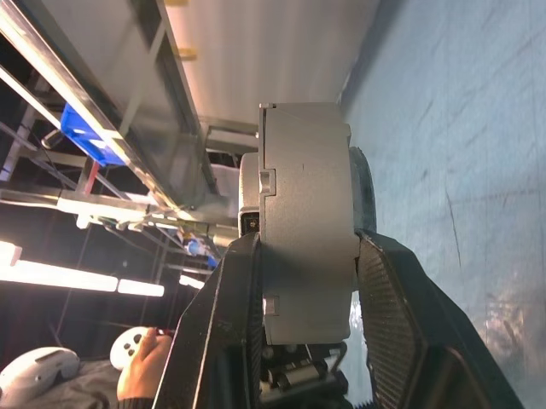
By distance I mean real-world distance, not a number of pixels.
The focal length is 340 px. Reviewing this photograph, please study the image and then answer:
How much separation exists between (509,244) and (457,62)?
16.4 cm

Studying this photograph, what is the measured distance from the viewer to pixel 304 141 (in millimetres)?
102

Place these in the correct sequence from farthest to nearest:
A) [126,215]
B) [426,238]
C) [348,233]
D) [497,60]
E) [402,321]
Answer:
[126,215] > [426,238] > [497,60] > [348,233] > [402,321]

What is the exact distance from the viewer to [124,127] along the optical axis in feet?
1.825

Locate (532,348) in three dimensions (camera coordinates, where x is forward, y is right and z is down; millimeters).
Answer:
(156, 121, 66)

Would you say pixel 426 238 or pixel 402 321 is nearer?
pixel 402 321

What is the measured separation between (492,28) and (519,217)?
140 millimetres

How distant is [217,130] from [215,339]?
109.0cm

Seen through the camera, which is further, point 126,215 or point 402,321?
point 126,215

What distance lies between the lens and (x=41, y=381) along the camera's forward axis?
766 millimetres

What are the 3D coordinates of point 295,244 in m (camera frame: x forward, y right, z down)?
(0.093, 0.007, 0.010)

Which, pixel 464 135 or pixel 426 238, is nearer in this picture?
pixel 464 135

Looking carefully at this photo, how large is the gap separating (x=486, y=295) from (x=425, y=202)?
4.32 inches

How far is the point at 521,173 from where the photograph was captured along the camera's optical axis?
180 mm

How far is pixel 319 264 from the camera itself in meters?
0.093

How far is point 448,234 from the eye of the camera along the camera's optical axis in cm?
24.3

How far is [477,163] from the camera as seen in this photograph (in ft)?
0.728

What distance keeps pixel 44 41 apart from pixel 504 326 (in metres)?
0.458

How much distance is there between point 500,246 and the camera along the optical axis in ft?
0.616

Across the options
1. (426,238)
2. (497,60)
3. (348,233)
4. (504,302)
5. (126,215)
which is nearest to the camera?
(348,233)

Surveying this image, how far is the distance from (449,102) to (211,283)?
0.274 metres

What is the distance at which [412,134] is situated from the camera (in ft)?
1.112

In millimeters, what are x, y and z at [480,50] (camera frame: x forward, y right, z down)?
(239, 150, -111)
